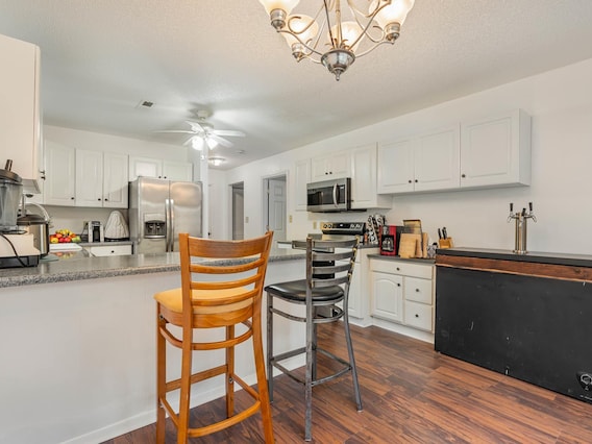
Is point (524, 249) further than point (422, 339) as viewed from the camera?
No

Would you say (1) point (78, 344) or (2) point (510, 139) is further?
(2) point (510, 139)

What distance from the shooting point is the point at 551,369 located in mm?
2018

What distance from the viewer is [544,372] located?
6.72 ft

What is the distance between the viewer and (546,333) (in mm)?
2051

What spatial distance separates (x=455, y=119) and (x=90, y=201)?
4.63 metres

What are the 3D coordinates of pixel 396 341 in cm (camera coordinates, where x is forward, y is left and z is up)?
(296, -98, -116)

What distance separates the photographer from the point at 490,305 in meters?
2.33

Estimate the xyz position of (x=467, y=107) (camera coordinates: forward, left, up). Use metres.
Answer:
(3.02, -1.71, 1.14)

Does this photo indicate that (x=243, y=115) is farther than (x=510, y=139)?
Yes

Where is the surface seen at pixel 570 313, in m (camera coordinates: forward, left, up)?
(1.95, -1.77, -0.59)

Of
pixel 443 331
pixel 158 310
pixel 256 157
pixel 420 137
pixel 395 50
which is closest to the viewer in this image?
pixel 158 310

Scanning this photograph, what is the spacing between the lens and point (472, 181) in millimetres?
2753

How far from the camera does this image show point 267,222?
5.90 meters

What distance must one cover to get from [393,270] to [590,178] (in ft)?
5.70

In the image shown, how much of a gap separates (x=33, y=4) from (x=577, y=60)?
3.77 m

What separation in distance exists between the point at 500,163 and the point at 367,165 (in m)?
1.43

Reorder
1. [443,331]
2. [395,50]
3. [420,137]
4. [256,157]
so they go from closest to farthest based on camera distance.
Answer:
[395,50]
[443,331]
[420,137]
[256,157]

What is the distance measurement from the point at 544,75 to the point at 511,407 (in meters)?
2.59

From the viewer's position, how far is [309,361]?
1.57 metres

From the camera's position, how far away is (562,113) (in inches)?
97.3

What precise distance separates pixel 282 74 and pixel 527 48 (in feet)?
5.98

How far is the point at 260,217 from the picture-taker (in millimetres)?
5895
